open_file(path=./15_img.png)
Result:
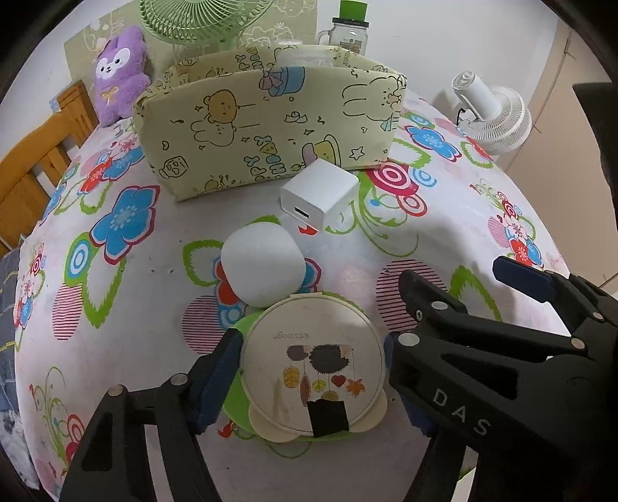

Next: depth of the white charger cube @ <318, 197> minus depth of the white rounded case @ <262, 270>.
Around 2.3cm.
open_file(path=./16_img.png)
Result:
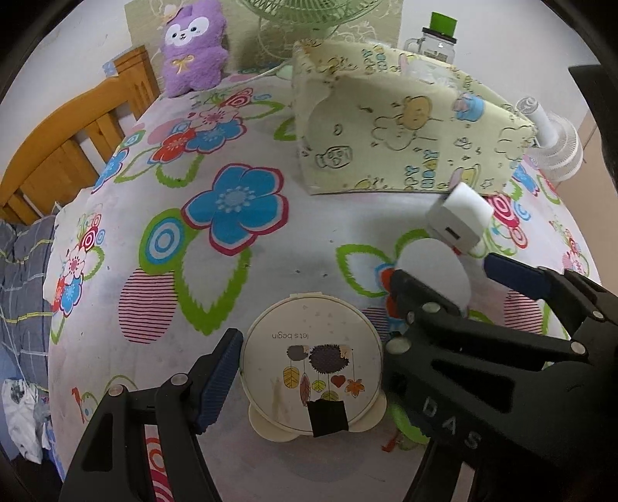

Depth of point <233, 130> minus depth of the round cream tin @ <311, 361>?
Around 11.9cm.
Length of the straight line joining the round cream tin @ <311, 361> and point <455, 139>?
Around 16.7cm.
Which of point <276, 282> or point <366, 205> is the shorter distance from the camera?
Point <276, 282>.
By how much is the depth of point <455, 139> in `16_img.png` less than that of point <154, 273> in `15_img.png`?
2.3cm.
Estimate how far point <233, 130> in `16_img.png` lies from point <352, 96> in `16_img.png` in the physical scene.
Around 18.4cm.
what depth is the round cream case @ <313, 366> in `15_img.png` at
Around 10.8cm.
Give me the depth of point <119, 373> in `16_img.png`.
Around 11.1cm.
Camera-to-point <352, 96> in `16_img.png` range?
Around 9.8cm.
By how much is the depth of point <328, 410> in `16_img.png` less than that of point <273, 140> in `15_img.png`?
5.2cm.
